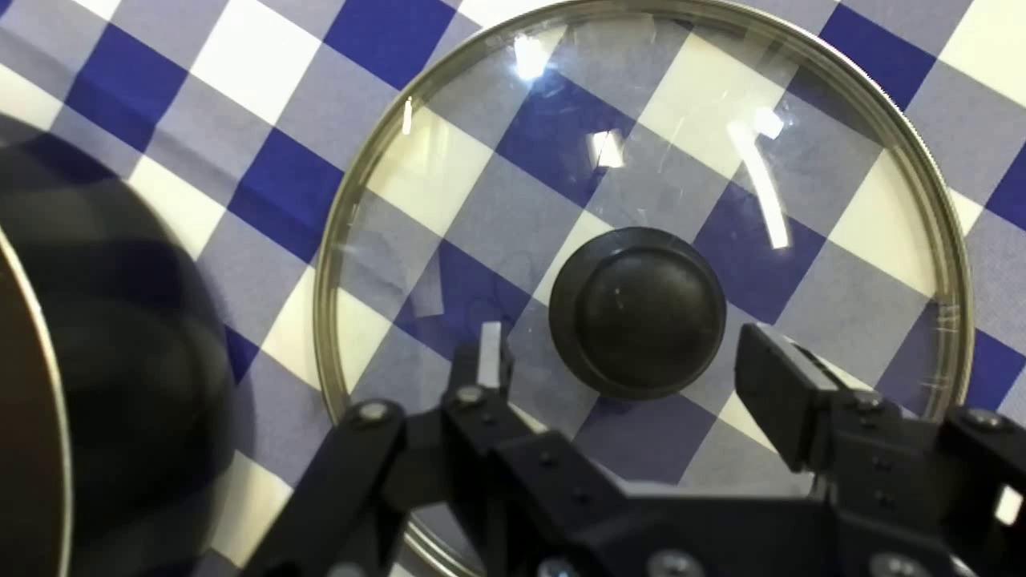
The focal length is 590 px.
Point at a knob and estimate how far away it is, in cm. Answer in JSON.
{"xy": [638, 313], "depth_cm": 18.2}
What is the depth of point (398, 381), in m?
0.242
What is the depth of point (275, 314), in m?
0.247
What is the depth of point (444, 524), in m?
0.240
